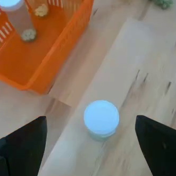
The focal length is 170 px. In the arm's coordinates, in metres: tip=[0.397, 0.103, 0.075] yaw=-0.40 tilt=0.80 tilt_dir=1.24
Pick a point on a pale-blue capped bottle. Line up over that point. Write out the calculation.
Pale-blue capped bottle: pixel (101, 119)
Where the gripper would land: (93, 129)
Gap right in the image ≈ 0.006 m
Gap up in the image ≈ 0.007 m
Image right, in the arm's axes = (cos(yaw), sin(yaw)) = (cos(-0.40), sin(-0.40)) = (0.921, -0.389)
Image up, in the arm's axes = (-sin(yaw), cos(yaw)) = (0.389, 0.921)
Move = gap right × image right + gap up × image up = 0.006 × (0.921, -0.389) + 0.007 × (0.389, 0.921) = (0.008, 0.004) m
Target = tip + move = (0.397, 0.103) + (0.008, 0.004) = (0.405, 0.107) m
Distance to move = √(0.008² + 0.004²) = 0.009 m
Lined up already (within 0.02 m)? 0.009 < 0.02, so yes
